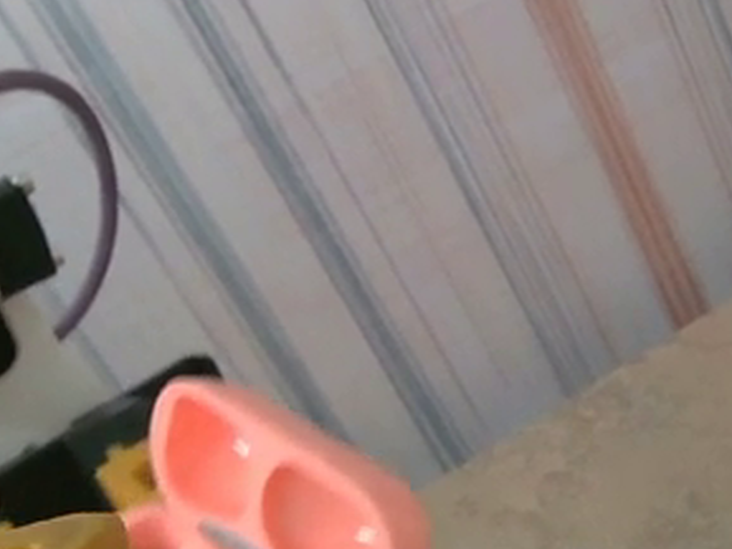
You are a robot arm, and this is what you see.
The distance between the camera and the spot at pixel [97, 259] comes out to 69.7cm.
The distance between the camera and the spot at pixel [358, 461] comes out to 14.1cm.
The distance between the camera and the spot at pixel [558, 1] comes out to 70.6cm.
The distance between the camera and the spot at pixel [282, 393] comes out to 76.6cm.
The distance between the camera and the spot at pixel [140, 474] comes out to 20.3cm.
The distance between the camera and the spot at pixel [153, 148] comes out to 69.3cm.
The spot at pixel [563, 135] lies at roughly 74.0cm from the camera.
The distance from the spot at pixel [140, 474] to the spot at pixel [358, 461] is 7.5cm.
